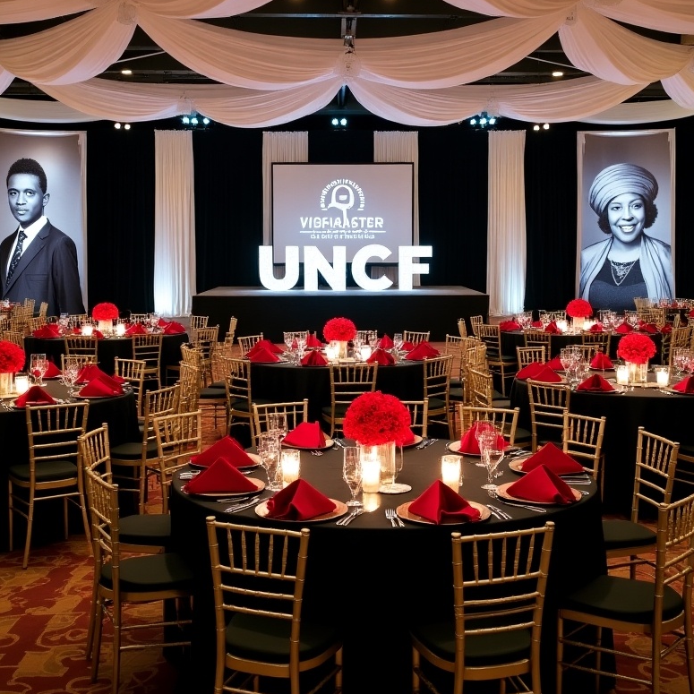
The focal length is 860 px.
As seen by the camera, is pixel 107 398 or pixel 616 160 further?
pixel 616 160

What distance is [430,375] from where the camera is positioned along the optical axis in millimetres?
8130

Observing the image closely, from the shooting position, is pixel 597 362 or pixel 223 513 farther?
pixel 597 362

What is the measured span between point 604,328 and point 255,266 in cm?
908

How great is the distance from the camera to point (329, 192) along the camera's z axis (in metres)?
17.0

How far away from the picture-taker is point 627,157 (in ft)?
56.8

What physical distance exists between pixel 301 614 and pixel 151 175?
15372mm

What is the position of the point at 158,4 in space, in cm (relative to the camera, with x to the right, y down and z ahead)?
(-130, -235, 578)

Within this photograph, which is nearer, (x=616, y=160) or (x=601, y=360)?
(x=601, y=360)

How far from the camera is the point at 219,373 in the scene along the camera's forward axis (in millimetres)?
10406

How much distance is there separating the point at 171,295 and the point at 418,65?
10.3 m

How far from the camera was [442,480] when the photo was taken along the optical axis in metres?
3.79

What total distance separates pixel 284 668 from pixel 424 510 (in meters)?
0.77

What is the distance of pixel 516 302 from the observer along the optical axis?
57.9 feet

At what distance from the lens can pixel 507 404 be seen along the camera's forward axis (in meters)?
7.65

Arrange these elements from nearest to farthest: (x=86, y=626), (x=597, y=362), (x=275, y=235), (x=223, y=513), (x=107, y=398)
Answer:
(x=223, y=513), (x=86, y=626), (x=107, y=398), (x=597, y=362), (x=275, y=235)

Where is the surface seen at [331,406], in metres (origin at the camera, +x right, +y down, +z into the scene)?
(-0.13, 0.50, 7.29)

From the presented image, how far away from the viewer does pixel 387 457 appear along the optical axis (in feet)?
12.7

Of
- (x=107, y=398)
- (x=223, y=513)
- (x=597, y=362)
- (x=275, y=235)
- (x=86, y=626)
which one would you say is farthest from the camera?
(x=275, y=235)

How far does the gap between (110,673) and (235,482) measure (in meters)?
1.05

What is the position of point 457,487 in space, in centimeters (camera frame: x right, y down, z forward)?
(47, 60, 372)

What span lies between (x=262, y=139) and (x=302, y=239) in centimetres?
232

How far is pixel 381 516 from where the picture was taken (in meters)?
3.35
